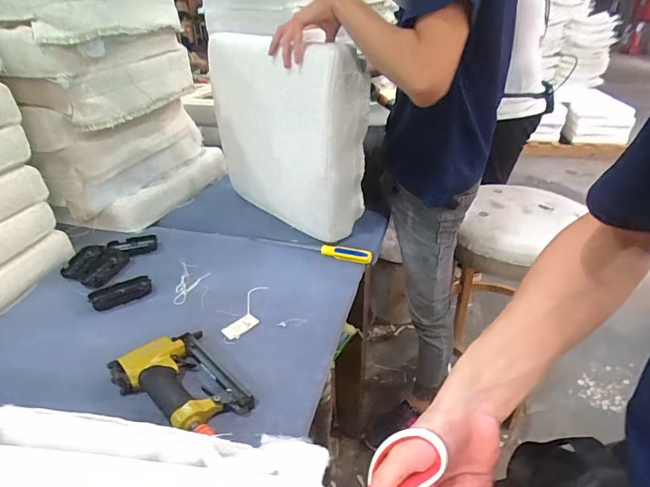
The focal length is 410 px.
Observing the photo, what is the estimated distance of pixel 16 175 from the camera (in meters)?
0.798

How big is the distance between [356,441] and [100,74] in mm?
1263

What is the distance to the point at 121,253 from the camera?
0.931 m

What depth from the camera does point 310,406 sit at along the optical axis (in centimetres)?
58.7

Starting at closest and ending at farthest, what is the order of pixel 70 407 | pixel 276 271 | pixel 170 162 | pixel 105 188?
pixel 70 407 < pixel 276 271 < pixel 105 188 < pixel 170 162

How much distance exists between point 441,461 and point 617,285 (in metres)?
0.238

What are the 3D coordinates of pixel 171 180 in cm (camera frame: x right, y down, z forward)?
(-43.9, -17.9, 116.3)

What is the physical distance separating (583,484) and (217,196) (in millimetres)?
1059

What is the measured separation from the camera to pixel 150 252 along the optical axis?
3.105ft

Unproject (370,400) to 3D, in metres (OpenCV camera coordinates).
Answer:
(0.169, 0.576, 1.497)

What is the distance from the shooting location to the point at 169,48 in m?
1.155

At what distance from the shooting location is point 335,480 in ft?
4.178

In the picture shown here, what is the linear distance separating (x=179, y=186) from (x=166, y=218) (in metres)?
0.124

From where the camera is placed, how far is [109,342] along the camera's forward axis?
2.255 ft

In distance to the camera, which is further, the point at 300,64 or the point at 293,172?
the point at 293,172

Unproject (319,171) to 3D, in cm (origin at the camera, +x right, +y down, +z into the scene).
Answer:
(-1.1, -15.1, 85.6)

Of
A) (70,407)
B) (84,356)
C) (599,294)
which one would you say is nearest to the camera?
(599,294)

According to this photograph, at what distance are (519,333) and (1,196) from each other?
908 mm

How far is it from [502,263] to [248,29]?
1860mm

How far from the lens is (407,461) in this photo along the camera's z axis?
0.350 meters

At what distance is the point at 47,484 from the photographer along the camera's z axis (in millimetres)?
414

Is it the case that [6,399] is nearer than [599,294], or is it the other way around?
[599,294]
